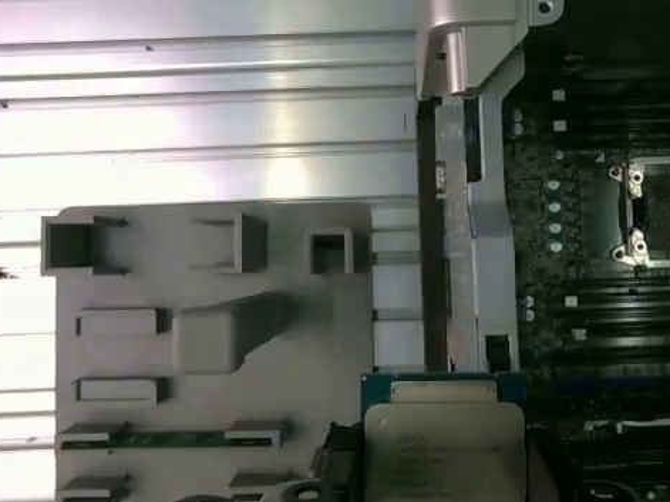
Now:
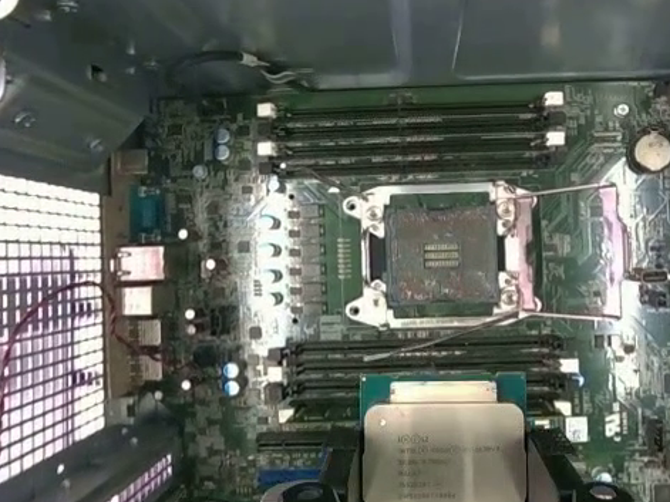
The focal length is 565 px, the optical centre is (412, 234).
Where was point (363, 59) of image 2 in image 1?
[649, 57]
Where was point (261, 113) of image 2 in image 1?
[555, 97]
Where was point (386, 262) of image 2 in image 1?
[644, 216]
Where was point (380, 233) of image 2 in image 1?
[638, 194]
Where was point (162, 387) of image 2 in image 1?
hidden
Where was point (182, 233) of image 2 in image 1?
hidden
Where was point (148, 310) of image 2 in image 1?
hidden
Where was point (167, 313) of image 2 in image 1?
hidden
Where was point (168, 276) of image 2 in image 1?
hidden
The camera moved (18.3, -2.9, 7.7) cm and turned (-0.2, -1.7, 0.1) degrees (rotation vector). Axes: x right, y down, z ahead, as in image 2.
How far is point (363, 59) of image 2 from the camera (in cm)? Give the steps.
In image 1: (649, 57)
Lens distortion: small
Without the rotation = (649, 57) rotated by (0.2, 1.7, -0.1) degrees = (669, 52)
Disparity in x = 669 - 363 = 306 px
Pixels from centre = 669 - 412 = 257 px
Depth = (focal length * move right - pixels from centre * move ahead) / disparity = (565 * 18.3 - 257 * 7.7) / 306 = (10339.5 - 1978.9) / 306 = 8360.6 / 306 = 27.3 cm
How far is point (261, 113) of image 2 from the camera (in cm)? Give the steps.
In image 1: (555, 97)
Lens distortion: small
Without the rotation = (555, 97) rotated by (0.2, 1.7, -0.1) degrees = (573, 94)
Disparity in x = 573 - 261 = 312 px
Pixels from centre = 573 - 412 = 161 px
Depth = (focal length * move right - pixels from centre * move ahead) / disparity = (565 * 18.3 - 161 * 7.7) / 312 = (10339.5 - 1239.7) / 312 = 9099.8 / 312 = 29.2 cm
